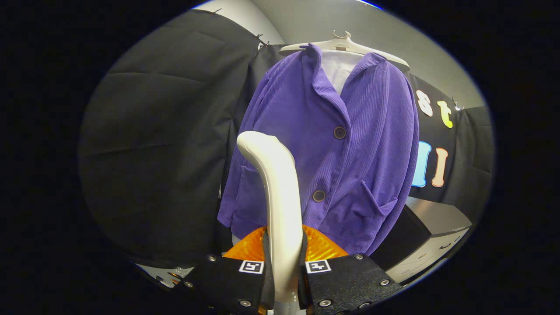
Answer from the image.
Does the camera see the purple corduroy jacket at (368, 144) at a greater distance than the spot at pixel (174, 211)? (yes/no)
No.
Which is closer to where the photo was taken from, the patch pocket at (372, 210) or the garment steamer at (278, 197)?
The garment steamer.
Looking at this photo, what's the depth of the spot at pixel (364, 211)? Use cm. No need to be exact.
20 cm.
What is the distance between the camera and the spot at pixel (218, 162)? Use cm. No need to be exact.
68 cm.
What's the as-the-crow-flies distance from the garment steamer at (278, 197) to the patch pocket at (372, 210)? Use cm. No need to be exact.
18 cm.
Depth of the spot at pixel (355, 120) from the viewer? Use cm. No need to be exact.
21 cm.
